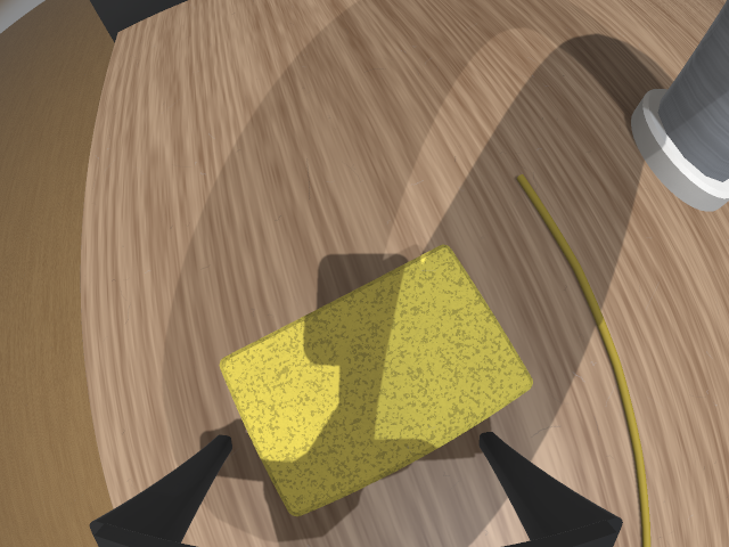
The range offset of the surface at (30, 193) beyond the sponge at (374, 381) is 99.3 cm.
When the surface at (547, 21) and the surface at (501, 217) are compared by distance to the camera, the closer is the surface at (501, 217).
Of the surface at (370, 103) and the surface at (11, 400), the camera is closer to the surface at (370, 103).
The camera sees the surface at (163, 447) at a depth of 13.6 cm.
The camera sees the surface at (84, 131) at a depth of 119.4 cm.
